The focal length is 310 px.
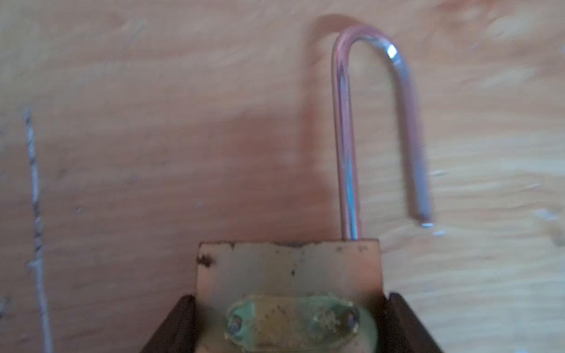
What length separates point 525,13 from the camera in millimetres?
150

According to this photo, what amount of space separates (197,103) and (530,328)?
16.1cm

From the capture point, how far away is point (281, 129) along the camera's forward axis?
13.1 centimetres

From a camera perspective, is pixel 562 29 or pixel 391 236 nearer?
pixel 391 236

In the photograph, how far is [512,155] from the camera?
0.14 m

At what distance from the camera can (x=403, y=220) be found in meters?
0.13

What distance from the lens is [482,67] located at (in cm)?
14.4

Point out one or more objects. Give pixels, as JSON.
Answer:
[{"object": "padlock", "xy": [288, 266]}]

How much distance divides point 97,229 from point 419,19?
167mm

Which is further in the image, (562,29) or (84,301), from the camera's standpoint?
(562,29)

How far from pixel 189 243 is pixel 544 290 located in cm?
14.6

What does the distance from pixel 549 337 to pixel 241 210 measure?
0.13 meters

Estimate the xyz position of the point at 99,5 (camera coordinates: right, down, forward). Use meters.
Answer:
(-0.082, -0.072, 0.131)

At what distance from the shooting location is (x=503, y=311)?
0.427 feet

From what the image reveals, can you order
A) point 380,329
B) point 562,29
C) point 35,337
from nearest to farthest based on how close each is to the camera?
1. point 380,329
2. point 35,337
3. point 562,29

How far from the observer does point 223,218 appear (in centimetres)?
12.5

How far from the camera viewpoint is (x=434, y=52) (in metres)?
0.14

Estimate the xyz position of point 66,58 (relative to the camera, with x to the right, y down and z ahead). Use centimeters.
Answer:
(-9.1, -4.7, 12.7)
